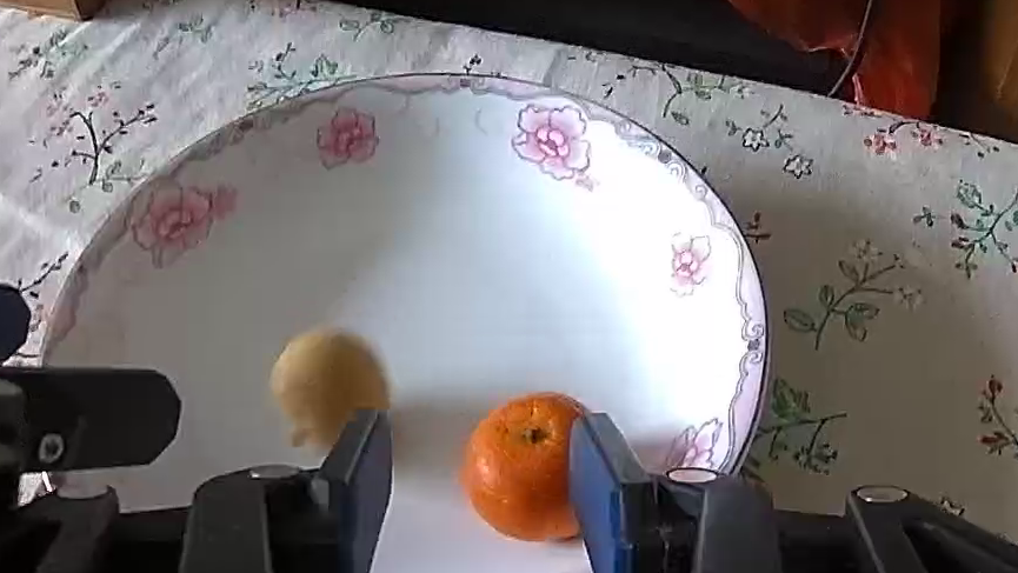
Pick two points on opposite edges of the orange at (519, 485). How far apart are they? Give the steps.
Physical size ≈ 3.1 cm
Opposite edges: (518, 537), (523, 395)
Size in pixels = √((523 - 518)² + (537 - 395)²) = 142 px
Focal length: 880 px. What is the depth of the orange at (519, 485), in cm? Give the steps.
Depth = focal length · physical size / size in pixels = 880 · 3.1 / 142 = 19.2 cm
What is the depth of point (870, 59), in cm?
35.7
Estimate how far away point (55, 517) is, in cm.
8.2
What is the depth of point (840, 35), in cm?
35.6
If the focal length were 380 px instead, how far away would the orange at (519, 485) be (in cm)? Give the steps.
Depth = focal length · physical size / size in pixels = 380 · 3.1 / 142 = 8.3 cm
